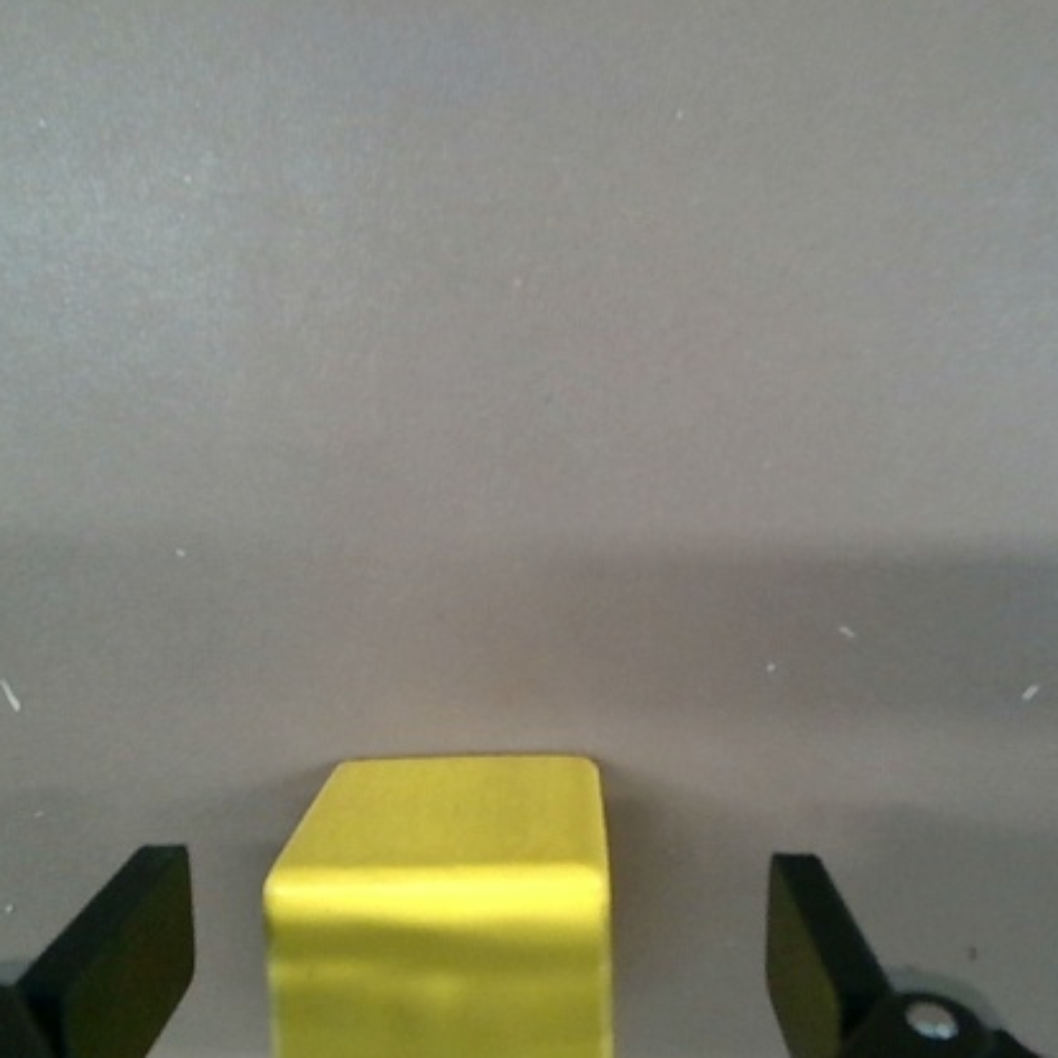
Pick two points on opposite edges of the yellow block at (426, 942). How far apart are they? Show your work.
Actual size ≈ 4.8 cm
Endpoints: (269, 946), (608, 939)
Apparent size = √((608 − 269)² + (946 − 939)²) = 339 px
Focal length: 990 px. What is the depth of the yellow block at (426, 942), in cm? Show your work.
Depth = focal length × actual size ÷ apparent size = 990 × 4.8 ÷ 339 = 14.0 cm
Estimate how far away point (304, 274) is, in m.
0.177
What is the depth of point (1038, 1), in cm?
16.9
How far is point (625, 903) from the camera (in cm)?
19.1
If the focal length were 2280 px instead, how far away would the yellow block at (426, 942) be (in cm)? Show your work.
Depth = focal length × actual size ÷ apparent size = 2280 × 4.8 ÷ 339 = 32.3 cm
